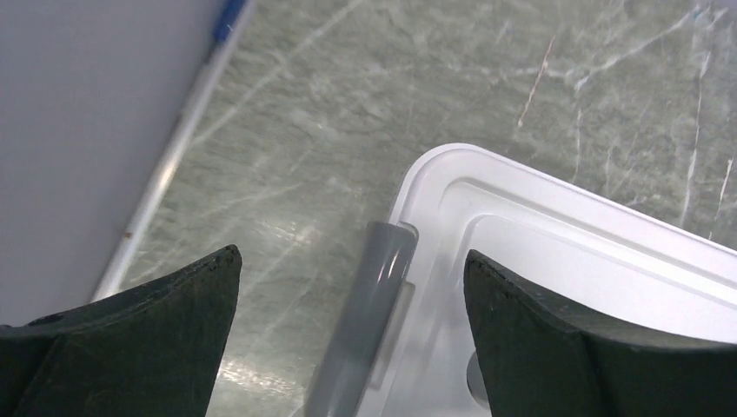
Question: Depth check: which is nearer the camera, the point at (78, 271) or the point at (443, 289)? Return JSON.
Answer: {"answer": "point at (443, 289)"}

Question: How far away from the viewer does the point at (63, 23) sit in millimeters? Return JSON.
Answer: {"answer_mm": 207}

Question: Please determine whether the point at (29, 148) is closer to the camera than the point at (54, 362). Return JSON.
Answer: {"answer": false}

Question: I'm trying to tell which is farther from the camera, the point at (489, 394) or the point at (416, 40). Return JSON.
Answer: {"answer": "point at (416, 40)"}

